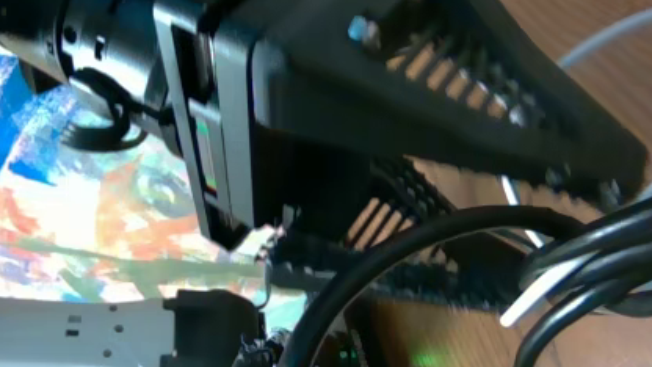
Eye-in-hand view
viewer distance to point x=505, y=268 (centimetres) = 16
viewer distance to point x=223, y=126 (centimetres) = 11
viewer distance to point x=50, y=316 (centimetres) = 32
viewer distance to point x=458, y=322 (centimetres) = 33
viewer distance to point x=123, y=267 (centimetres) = 110
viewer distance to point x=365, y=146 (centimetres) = 10
